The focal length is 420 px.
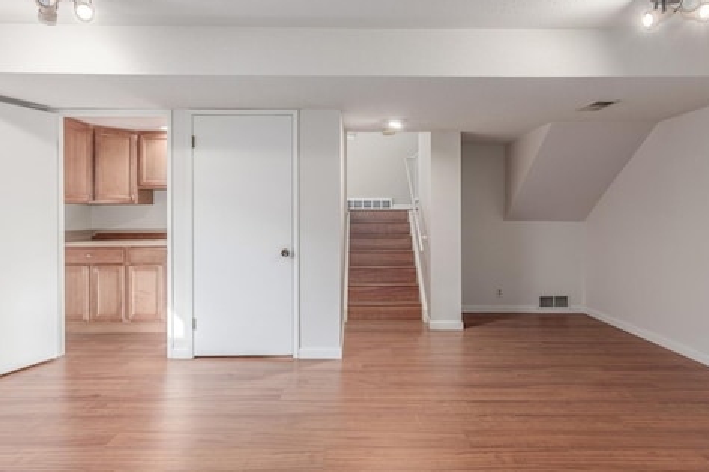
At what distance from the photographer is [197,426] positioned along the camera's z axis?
8.15 ft

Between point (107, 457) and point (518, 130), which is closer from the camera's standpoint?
point (107, 457)

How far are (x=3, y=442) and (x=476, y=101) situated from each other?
3.59 m

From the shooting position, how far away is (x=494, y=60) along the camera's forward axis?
98.3 inches

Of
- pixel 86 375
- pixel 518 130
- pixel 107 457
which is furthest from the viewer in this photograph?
pixel 518 130

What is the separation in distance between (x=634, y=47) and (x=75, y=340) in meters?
5.19

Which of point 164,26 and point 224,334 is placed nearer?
point 164,26

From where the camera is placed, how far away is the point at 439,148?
453 cm

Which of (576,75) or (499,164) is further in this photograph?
(499,164)

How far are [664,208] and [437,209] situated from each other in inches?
82.8

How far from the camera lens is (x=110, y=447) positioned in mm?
2269

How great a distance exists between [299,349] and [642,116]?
3577 millimetres

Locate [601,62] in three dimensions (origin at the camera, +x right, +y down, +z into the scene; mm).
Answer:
(1518, -1068, 2503)

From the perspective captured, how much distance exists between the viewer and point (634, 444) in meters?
2.26

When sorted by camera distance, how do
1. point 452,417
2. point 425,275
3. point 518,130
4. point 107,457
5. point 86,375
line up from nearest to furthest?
1. point 107,457
2. point 452,417
3. point 86,375
4. point 518,130
5. point 425,275

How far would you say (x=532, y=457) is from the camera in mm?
2148

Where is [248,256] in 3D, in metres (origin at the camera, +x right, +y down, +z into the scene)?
(-0.89, 0.16, 3.57)

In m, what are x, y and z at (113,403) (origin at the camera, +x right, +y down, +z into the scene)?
(-1.54, 1.06, 2.77)

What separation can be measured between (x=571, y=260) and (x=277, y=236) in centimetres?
389

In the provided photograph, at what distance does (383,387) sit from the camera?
119 inches

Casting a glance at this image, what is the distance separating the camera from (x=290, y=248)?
3563mm

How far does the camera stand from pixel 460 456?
85.2 inches

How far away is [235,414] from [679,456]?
7.88ft
